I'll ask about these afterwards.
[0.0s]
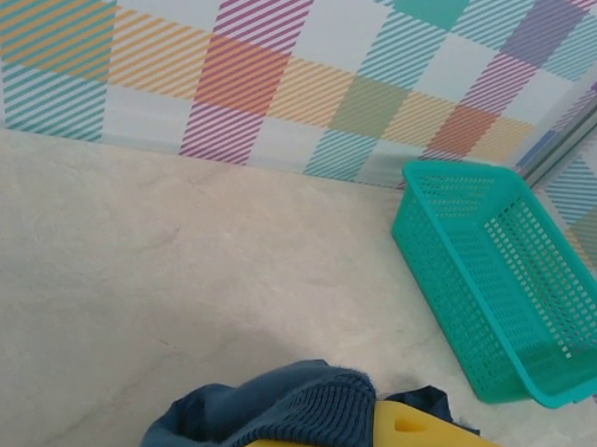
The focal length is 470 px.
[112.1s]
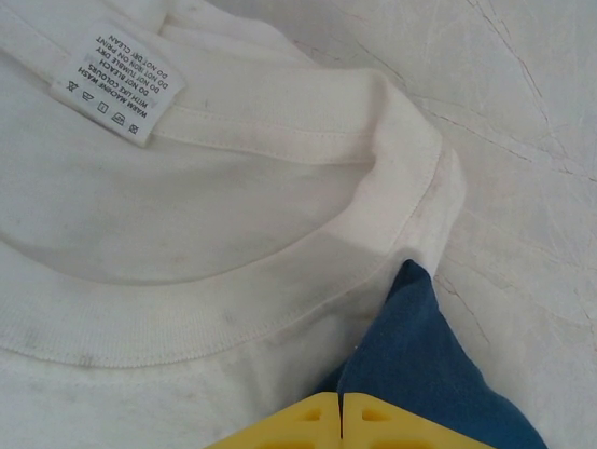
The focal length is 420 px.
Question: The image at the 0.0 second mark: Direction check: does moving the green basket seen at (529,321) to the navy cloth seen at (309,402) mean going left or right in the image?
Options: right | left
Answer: left

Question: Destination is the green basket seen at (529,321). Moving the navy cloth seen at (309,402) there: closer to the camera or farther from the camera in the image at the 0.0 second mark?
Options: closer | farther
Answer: farther

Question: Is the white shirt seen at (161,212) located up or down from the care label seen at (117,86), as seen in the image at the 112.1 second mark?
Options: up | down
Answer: down

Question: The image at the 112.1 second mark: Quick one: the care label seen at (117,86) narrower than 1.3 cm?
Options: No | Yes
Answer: No

